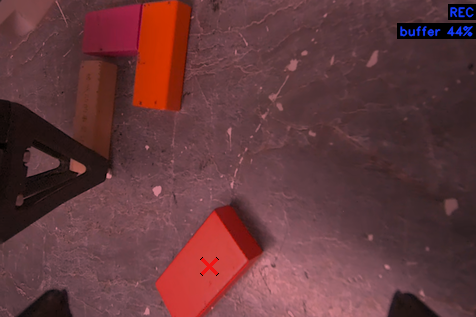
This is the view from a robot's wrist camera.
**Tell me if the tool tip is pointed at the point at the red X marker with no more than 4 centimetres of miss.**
No

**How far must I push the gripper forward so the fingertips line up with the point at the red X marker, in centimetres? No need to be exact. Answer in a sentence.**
The along-axis distance from the fingertips to the point at the red X marker works out to 6 centimetres.

